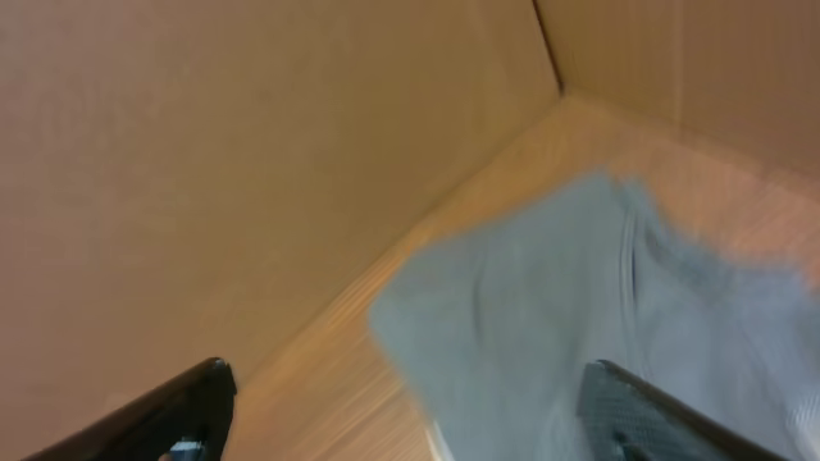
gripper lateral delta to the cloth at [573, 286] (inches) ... right 6.5
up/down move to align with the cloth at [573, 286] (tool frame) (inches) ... down 6.0
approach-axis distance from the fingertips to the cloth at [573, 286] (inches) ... 11.2
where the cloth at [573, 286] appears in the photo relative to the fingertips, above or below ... above
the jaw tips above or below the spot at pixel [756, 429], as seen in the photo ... above
